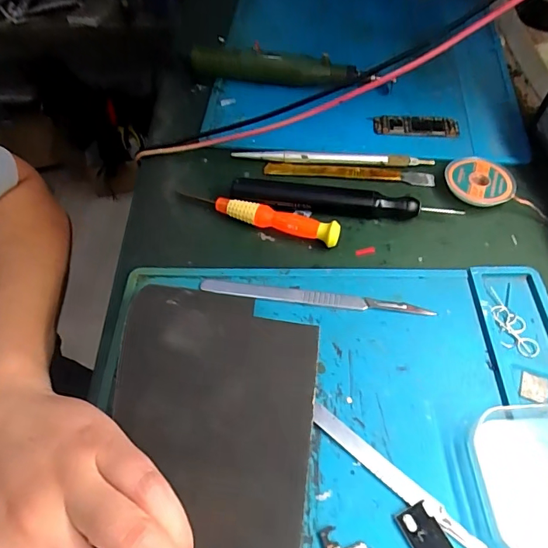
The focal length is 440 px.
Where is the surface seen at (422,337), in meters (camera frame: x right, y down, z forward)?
(0.083, 0.036, 0.246)

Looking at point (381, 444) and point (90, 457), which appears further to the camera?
point (381, 444)

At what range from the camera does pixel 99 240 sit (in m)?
1.332

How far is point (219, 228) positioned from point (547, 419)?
8.37 inches

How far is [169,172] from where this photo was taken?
0.321 meters

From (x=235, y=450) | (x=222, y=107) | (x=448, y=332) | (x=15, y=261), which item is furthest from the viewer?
(x=222, y=107)

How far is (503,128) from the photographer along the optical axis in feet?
1.121

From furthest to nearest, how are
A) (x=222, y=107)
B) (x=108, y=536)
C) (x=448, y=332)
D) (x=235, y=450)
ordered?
1. (x=222, y=107)
2. (x=448, y=332)
3. (x=235, y=450)
4. (x=108, y=536)

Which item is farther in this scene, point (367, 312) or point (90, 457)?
point (367, 312)

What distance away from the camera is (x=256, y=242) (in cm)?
28.8

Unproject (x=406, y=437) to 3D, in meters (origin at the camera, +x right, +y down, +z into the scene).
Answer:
(0.065, 0.080, 0.217)

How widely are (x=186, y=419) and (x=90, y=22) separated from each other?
0.942 metres

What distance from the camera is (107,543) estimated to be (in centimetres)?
15.9

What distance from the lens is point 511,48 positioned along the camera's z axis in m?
0.384

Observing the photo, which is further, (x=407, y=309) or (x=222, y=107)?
(x=222, y=107)

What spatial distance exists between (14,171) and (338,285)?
26.2 centimetres

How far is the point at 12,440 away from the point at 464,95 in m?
0.390

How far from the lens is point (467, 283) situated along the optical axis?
262 mm

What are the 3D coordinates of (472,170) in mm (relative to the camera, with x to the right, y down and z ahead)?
(135, -70, 299)

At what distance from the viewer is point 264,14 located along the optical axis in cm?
61.5

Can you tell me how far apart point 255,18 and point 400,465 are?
638mm

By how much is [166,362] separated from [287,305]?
0.254ft

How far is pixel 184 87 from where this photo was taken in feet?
1.269
